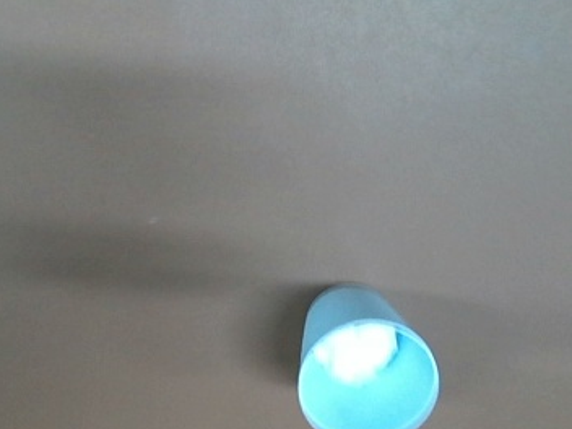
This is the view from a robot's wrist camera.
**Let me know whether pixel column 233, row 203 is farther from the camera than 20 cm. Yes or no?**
yes

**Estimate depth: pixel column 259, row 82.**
approx. 37.5 cm

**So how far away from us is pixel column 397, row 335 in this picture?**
approx. 40.1 cm

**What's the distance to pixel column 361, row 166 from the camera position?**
approx. 39.0 cm

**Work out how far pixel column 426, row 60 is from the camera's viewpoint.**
approx. 37.5 cm

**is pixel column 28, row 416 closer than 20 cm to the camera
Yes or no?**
no

